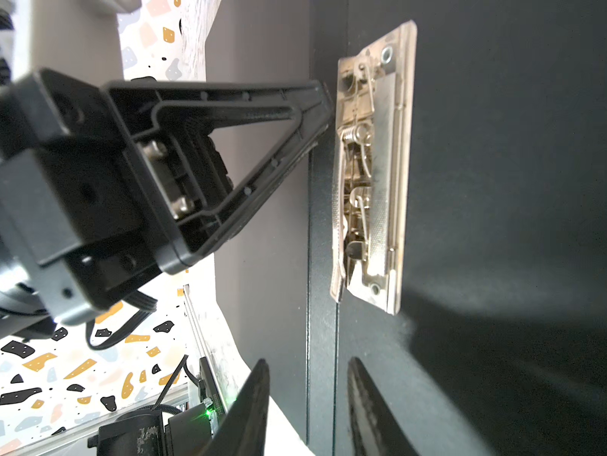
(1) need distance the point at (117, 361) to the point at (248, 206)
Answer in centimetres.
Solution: 70.8 centimetres.
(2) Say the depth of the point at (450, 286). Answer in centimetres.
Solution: 7.6 centimetres.
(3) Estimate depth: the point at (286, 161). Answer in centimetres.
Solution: 10.0 centimetres.
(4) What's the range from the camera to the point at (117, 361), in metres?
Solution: 0.598 metres.
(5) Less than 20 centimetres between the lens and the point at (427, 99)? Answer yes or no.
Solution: Yes.
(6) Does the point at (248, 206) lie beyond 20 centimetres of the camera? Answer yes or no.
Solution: No.
